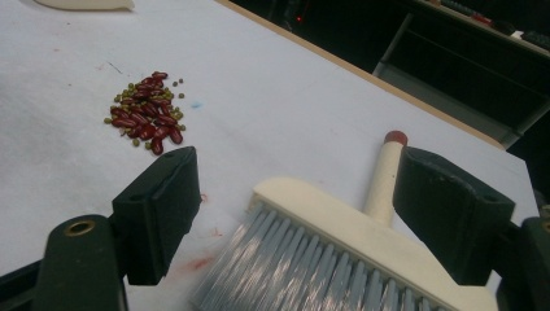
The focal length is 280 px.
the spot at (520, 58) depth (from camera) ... 92 cm
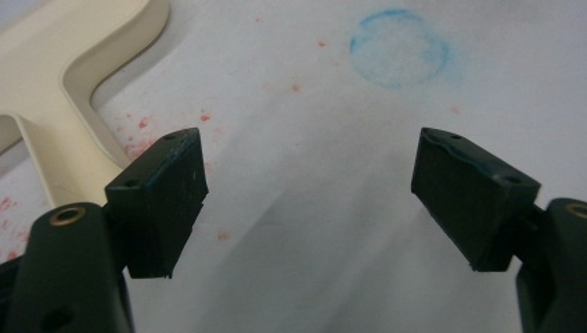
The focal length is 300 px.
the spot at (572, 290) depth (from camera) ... 5 cm
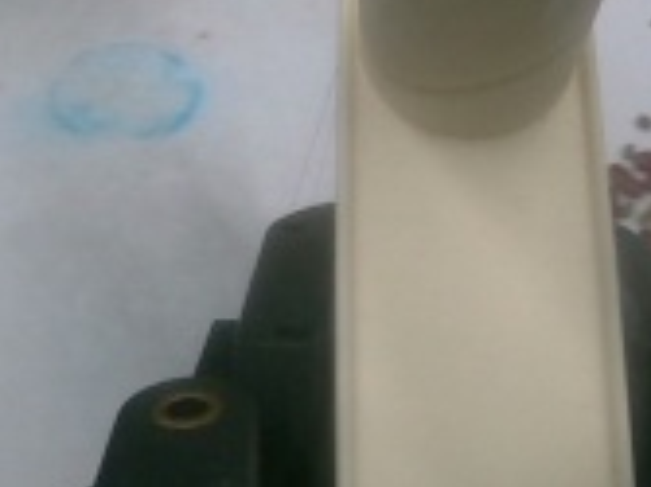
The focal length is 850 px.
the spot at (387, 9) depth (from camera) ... 8 cm
